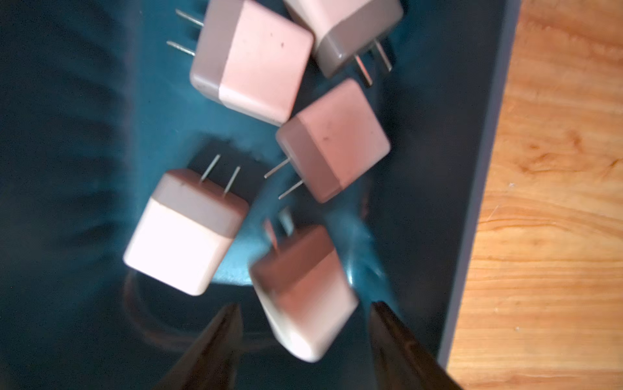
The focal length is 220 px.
What's the forward offset of the pink plugs at (256, 60) from the fingertips along the tool axis? Answer in a sentence.
Answer:
The fingertips would come level with the pink plugs at (256, 60) after a forward move of 1.8 inches.
Which direction, left or right, aligns the end effector with the pink plugs at (256, 60)? Answer in a sentence.
Answer:
Aligning the TCP with the pink plugs at (256, 60) requires a shift to the left.
Would the jaws have to travel up or down in the wrist-cam image to be aimed directly at the pink plugs at (256, 60)? Answer in a sentence.
Answer:
In image space, the end effector points at the pink plugs at (256, 60) after moving up.
